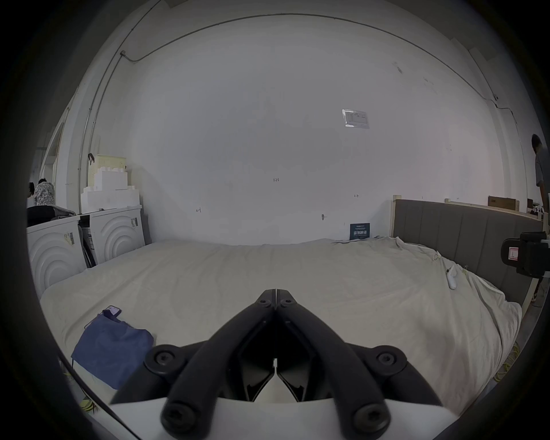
How far into the scene is pixel (x=334, y=164), counting from the camera?
(A) 111.5 centimeters
(B) 236.8 centimeters
(C) 502.8 centimeters
A
Does pixel (x=302, y=316) lie beyond 5.6 centimeters of the camera?
(A) Yes
(B) No
A
How far from the camera would you say pixel (x=156, y=147) is?
(A) 493.2 centimeters
(B) 1014.2 centimeters
(C) 116.6 centimeters
(D) 239.8 centimeters
C
